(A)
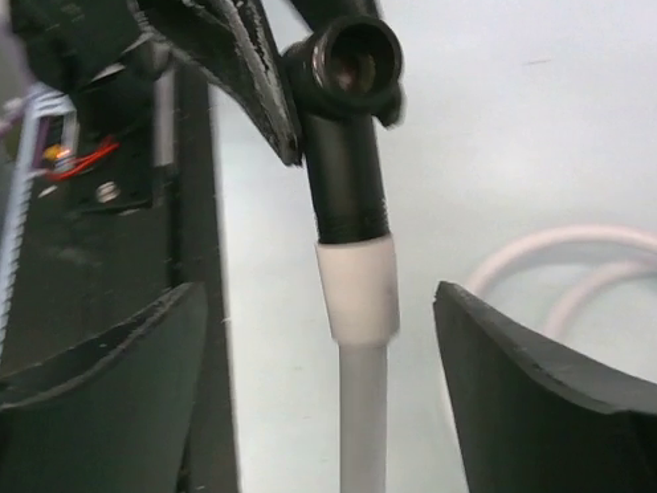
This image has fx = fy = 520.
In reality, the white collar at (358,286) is 0.020m wide.
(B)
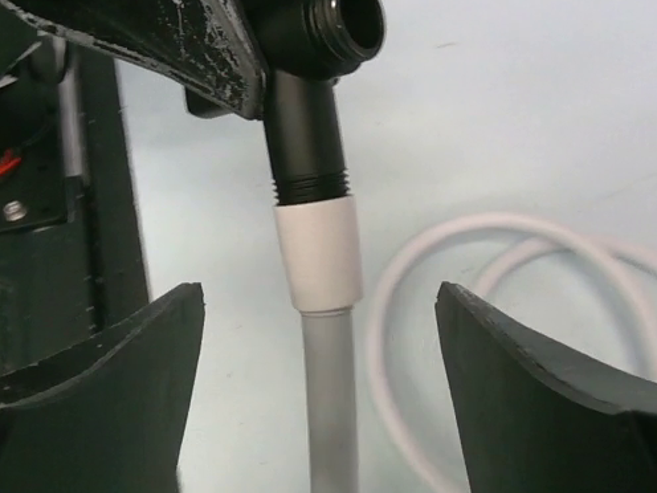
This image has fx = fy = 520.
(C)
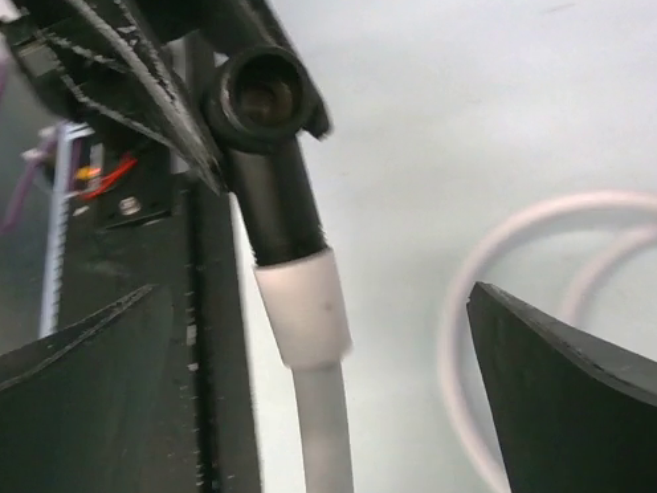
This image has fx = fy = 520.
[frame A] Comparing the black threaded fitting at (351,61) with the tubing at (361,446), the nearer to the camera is the black threaded fitting.
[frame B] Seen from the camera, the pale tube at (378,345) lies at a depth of 0.366m.
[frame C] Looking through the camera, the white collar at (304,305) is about 0.132m away.
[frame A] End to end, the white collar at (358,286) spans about 0.029m.
